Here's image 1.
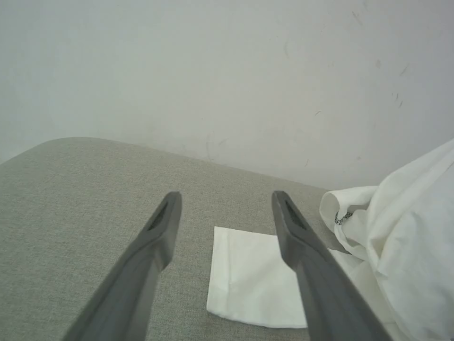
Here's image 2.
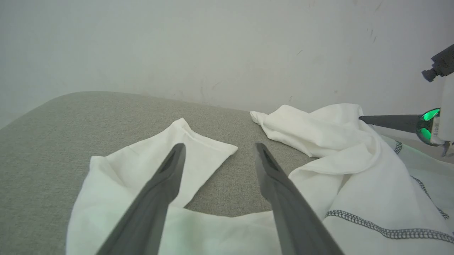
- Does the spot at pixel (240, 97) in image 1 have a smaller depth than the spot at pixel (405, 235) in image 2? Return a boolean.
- False
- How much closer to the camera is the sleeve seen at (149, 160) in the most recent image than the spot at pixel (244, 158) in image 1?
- 0.418 meters.
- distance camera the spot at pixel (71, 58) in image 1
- Approximately 0.517 meters.
